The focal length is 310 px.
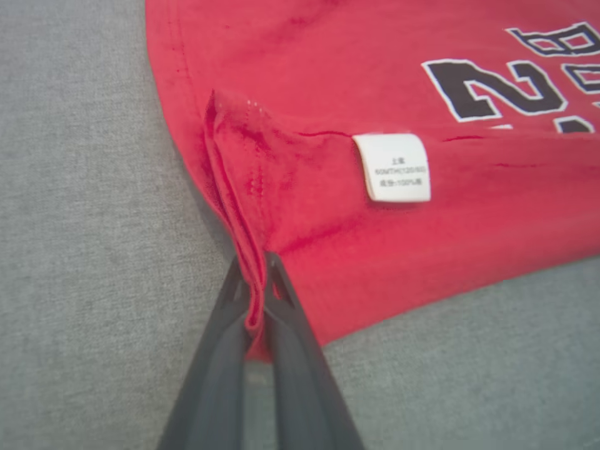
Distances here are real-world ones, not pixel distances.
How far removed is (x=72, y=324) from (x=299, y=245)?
0.083 metres

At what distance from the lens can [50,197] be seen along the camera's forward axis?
0.108 metres

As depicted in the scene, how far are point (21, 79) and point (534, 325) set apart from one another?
25.3cm

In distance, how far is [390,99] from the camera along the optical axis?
16.0 centimetres

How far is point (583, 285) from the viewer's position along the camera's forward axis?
5.67 inches

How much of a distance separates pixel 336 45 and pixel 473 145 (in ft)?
0.298

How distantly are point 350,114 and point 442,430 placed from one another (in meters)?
0.134

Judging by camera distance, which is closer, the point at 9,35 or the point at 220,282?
the point at 220,282

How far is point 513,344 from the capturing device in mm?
126

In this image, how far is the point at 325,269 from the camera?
11.2 centimetres

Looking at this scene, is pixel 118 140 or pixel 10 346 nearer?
pixel 10 346

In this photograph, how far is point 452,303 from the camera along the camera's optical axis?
0.127 meters

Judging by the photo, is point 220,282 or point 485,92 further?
point 485,92

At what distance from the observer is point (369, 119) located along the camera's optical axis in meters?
0.151

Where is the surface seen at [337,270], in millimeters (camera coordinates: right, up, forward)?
(13, -17, 113)

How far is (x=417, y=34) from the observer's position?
7.44 inches

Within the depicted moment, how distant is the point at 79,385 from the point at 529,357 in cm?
16.4

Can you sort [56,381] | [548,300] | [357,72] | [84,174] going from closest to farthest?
1. [56,381]
2. [84,174]
3. [548,300]
4. [357,72]

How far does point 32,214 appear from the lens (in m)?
0.104

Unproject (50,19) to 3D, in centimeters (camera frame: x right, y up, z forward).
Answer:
(-13.7, 11.4, 15.2)

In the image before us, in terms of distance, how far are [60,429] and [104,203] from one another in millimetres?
78

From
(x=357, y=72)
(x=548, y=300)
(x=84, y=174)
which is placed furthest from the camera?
(x=357, y=72)

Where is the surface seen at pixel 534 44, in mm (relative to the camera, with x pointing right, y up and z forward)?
(146, 113, 205)
